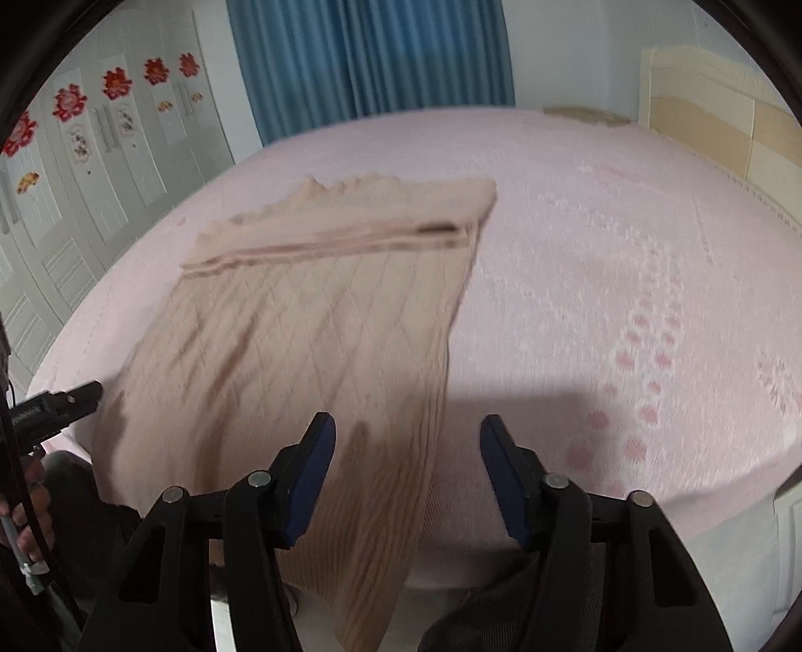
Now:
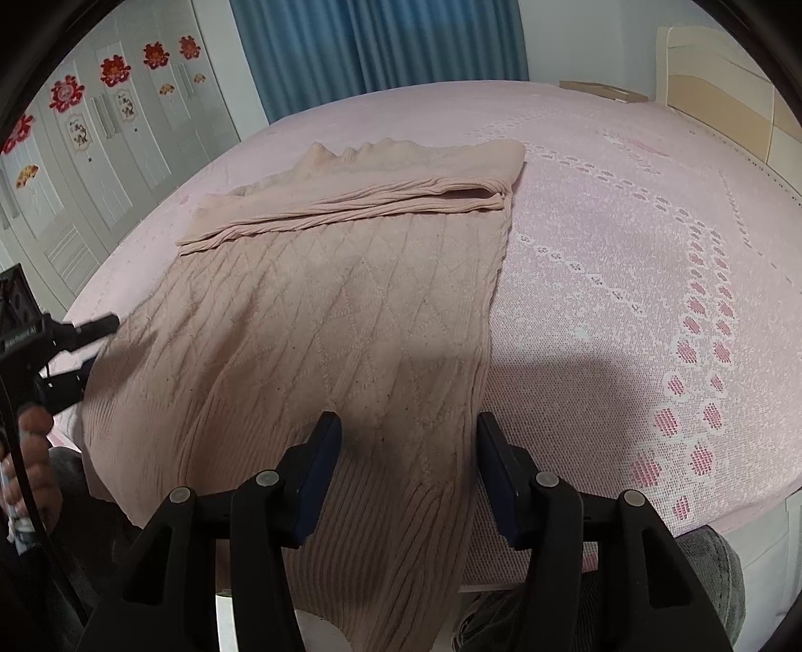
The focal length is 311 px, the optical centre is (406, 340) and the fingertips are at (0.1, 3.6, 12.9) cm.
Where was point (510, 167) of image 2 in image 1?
[478, 206]
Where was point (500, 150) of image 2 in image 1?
[471, 189]
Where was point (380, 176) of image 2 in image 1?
[365, 212]
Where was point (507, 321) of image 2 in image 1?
[463, 340]
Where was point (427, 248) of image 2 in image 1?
[401, 279]
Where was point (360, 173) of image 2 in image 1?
[347, 208]
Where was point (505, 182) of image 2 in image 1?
[472, 220]
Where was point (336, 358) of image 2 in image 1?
[325, 371]
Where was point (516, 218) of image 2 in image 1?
[480, 252]
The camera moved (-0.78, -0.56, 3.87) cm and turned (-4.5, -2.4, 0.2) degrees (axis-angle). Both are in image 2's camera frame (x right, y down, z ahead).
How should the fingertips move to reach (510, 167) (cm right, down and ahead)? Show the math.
Match in image 1: (478, 206)
Lens distortion: too large to triangulate
Depth by eye: about 23.3 cm
Right of the camera: about 9.2 cm
Down from the camera: about -15.3 cm
From the fingertips = (right, down, depth) - fingertips = (9.2, -15.3, 23.3) - (0.1, 3.6, 12.9) = (9.1, -18.9, 10.4) cm
Between the fingers? no
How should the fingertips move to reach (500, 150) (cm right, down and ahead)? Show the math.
Match in image 1: (471, 189)
Lens distortion: too large to triangulate
Depth by eye: about 24.8 cm
Right of the camera: about 9.1 cm
Down from the camera: about -18.3 cm
From the fingertips = (right, down, depth) - fingertips = (9.1, -18.3, 24.8) - (0.1, 3.6, 12.9) = (9.0, -21.9, 11.9) cm
Between the fingers? no
